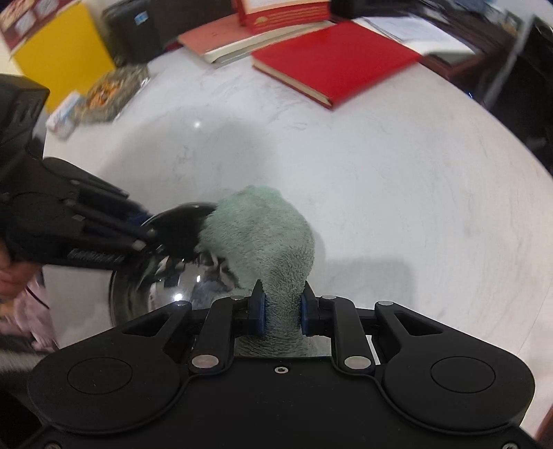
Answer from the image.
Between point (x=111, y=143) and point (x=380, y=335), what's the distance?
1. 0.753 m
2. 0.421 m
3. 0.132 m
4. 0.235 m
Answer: 2. 0.421 m
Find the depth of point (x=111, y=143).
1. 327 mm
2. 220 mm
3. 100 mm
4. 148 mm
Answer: 1. 327 mm
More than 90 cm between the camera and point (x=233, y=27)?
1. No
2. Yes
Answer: 1. No
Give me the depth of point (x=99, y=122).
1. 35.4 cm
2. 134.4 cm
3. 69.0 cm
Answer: 1. 35.4 cm
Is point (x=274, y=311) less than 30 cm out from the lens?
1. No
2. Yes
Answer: 2. Yes
